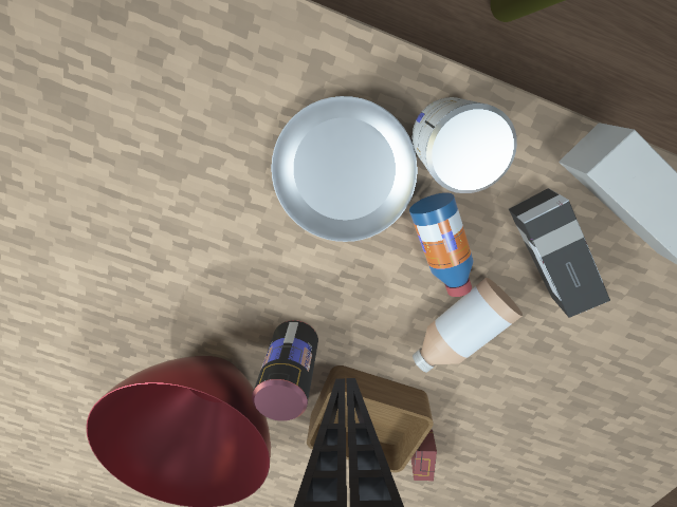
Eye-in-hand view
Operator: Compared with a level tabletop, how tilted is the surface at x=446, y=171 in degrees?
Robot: Around 0°.
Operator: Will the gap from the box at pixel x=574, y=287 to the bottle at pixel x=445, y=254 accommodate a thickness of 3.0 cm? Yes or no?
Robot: Yes.
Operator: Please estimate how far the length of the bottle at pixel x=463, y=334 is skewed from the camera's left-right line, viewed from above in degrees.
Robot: Around 51°.
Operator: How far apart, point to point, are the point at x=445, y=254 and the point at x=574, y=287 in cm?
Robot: Around 15.7 cm.
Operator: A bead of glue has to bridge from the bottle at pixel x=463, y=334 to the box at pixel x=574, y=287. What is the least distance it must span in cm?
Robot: Around 4.3 cm.
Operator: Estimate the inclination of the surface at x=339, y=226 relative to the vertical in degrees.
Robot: Around 60°.
